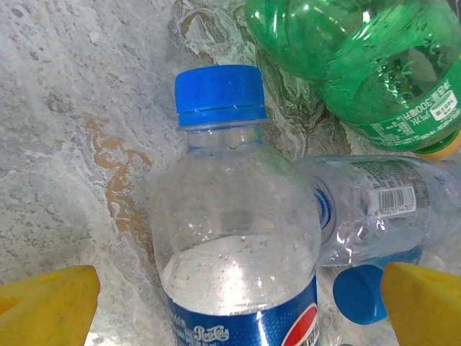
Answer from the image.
Q: In standard image pixel coordinates, would the check x(the green bottle at (360,65)) < x(the blue-capped pepsi bottle at (230,217)) pass?
A: No
Q: If this image were mirrored top-to-bottom, would the blue-capped pepsi bottle at (230,217) then be to the right or left of the green bottle at (360,65)?
A: Left
Q: Trimming the image upward from its lower edge, which of the green bottle at (360,65) or the blue-capped pepsi bottle at (230,217) is the first to be trimmed off?
A: The blue-capped pepsi bottle
